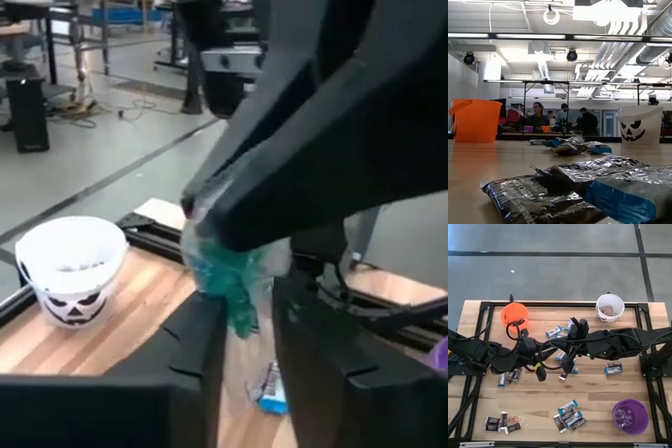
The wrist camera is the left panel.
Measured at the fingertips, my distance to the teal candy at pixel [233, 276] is 0.020 m.
